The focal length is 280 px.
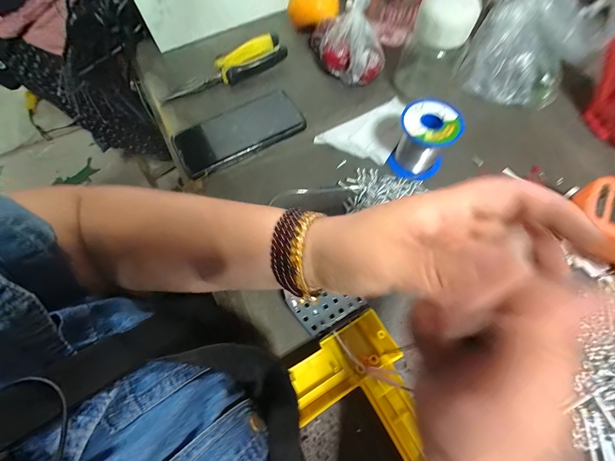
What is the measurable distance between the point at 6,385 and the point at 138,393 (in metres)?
0.06

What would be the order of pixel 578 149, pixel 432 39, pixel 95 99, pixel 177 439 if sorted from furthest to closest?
pixel 95 99, pixel 578 149, pixel 432 39, pixel 177 439

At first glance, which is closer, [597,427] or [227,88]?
[597,427]

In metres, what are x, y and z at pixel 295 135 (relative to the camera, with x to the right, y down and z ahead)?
(-0.016, -0.125, 0.363)

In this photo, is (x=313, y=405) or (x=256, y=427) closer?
(x=256, y=427)

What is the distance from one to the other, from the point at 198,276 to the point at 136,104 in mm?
555

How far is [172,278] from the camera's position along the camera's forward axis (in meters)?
0.21

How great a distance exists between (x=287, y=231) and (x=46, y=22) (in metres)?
0.83

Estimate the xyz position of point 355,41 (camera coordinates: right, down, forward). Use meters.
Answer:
(0.064, -0.250, 0.365)

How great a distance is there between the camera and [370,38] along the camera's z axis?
366 millimetres

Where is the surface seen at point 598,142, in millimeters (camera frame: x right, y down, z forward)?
(390, -118, 369)

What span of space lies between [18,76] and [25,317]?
2.564 feet

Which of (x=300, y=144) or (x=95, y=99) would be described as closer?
(x=300, y=144)

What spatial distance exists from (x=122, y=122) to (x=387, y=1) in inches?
26.67

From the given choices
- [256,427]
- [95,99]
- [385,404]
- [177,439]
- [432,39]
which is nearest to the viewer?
[177,439]

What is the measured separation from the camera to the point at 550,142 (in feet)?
1.21

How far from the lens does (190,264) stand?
195 mm

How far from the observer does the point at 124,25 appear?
0.40 m

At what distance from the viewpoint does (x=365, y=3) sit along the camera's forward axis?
369 millimetres

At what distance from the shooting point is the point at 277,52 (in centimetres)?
40.2

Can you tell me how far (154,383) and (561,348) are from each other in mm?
204

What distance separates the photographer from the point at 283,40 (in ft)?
1.39

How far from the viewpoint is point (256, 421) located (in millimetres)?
199
